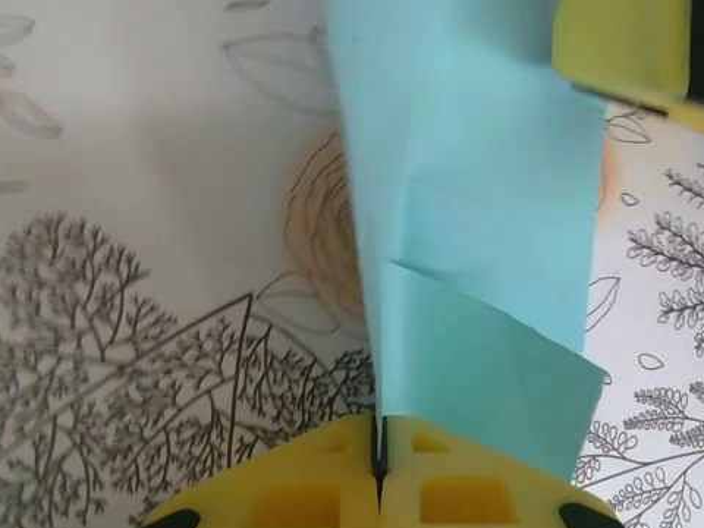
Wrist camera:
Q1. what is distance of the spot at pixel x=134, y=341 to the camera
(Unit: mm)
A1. 98 mm

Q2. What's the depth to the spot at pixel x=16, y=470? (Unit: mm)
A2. 92 mm

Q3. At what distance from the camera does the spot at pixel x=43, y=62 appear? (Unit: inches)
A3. 3.7 in

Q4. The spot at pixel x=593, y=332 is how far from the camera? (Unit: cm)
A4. 12.3 cm

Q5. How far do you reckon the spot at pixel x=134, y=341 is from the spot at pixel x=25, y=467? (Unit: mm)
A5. 25 mm

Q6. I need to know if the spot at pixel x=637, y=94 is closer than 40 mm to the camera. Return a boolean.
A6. False

